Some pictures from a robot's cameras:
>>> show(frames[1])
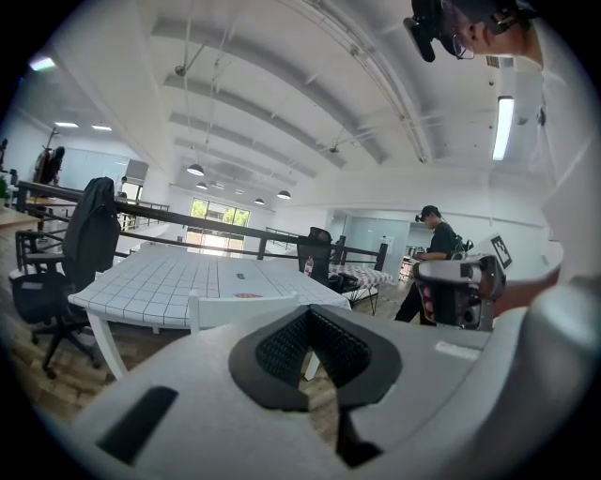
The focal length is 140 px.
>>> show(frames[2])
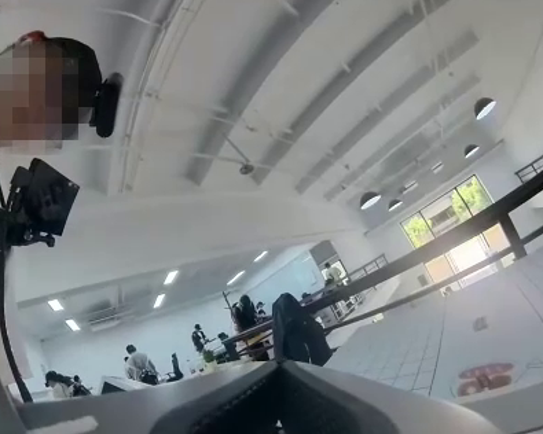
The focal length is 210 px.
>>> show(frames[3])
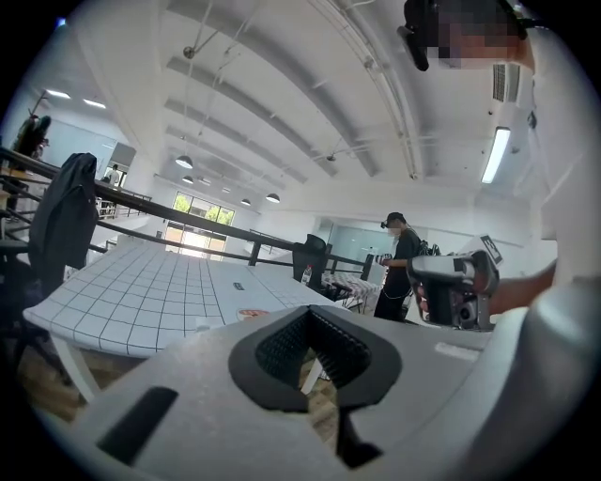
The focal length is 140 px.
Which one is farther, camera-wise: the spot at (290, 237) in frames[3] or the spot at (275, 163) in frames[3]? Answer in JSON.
{"estimate": "spot at (290, 237) in frames[3]"}
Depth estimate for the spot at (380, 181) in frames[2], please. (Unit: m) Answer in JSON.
{"estimate_m": 6.31}
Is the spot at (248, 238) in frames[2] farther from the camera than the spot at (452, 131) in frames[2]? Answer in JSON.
{"estimate": false}
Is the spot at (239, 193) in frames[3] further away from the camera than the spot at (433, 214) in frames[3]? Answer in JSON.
{"estimate": true}
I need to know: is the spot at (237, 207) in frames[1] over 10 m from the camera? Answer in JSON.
{"estimate": false}
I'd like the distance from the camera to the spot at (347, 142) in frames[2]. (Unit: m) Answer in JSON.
{"estimate_m": 4.58}
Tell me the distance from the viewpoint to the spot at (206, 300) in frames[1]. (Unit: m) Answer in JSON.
{"estimate_m": 0.34}
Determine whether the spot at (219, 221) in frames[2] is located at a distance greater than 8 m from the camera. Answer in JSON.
{"estimate": false}
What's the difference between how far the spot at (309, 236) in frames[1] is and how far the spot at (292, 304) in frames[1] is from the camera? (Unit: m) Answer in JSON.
{"estimate_m": 1.05}
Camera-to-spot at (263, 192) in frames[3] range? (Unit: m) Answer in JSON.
{"estimate_m": 6.41}
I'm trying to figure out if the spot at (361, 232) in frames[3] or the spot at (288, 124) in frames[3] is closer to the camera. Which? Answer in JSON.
{"estimate": "spot at (288, 124) in frames[3]"}
